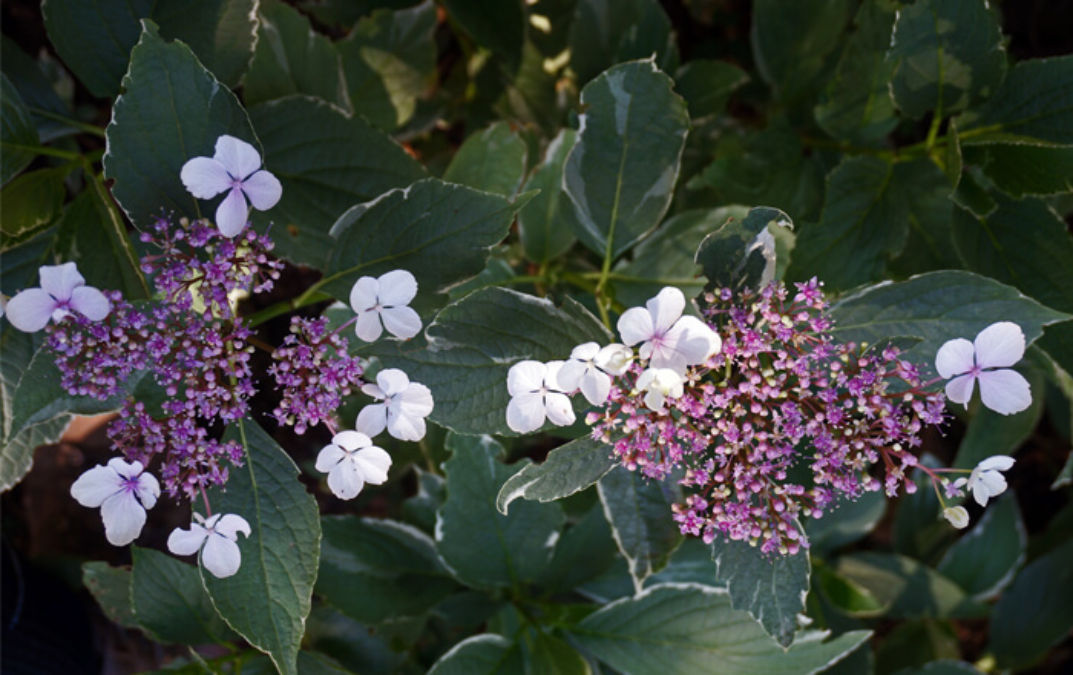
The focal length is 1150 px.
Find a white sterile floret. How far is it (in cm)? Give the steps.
Position in the image: (669, 333)
Edge pixels: (623, 313), (715, 353)
Span in the image = √((715 − 623)² + (353 − 313)²) = 100 px
True span ≈ 2.7 cm
Distance from the camera = focal length × true span ÷ span in the image = 1150 × 2.7 ÷ 100 = 31.1 cm
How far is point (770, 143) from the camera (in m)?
0.46
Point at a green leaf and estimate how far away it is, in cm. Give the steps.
Position in the image: (486, 352)
Edge pixels: (413, 379), (587, 312)
Span in the image = √((587 − 413)² + (379 − 312)²) = 186 px
True span ≈ 5.6 cm
Distance from the camera = focal length × true span ÷ span in the image = 1150 × 5.6 ÷ 186 = 34.6 cm
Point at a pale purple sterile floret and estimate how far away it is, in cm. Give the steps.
Position in the image: (232, 181)
Edge pixels: (195, 157), (267, 209)
Span in the image = √((267 − 195)² + (209 − 157)²) = 89 px
True span ≈ 2.5 cm
Distance from the camera = focal length × true span ÷ span in the image = 1150 × 2.5 ÷ 89 = 32.3 cm
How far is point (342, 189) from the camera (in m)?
0.40
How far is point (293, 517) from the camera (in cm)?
34.1
